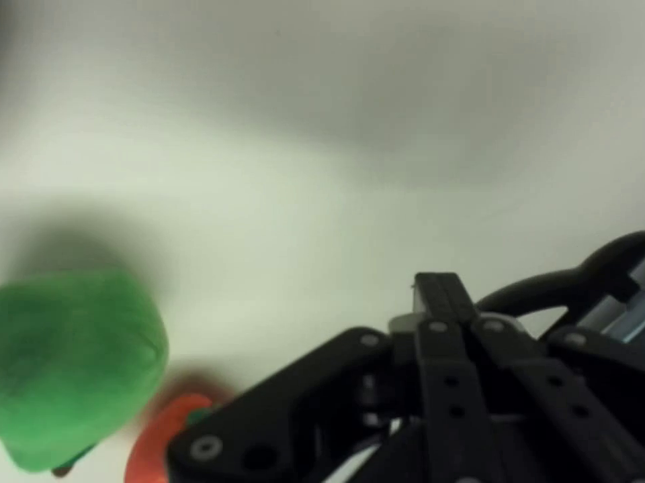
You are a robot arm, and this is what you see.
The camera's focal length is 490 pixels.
Work out how far pixel (47, 423) is from the camera's viewpoint.
A: 9.2 cm
B: 15.1 cm
B
What's nearer the camera in this picture, pixel (625, 118) or pixel (20, 60)?
A: pixel (20, 60)
B: pixel (625, 118)
A
How much distance lies between pixel (625, 118) and pixel (551, 223), point to point?
A: 3.0 cm
B: 5.9 cm
C: 1.5 cm
B
Would pixel (399, 449) be farther from the viewpoint than pixel (272, 337)?
A: No
B: Yes
A
depth of pixel (271, 195)
A: 20.3 cm
B: 29.0 cm
C: 41.4 cm
D: 59.1 cm
A
Compute the depth of pixel (551, 223) in camera coordinates.
A: 24.9 cm
B: 40.6 cm
C: 9.3 cm
D: 15.2 cm
A
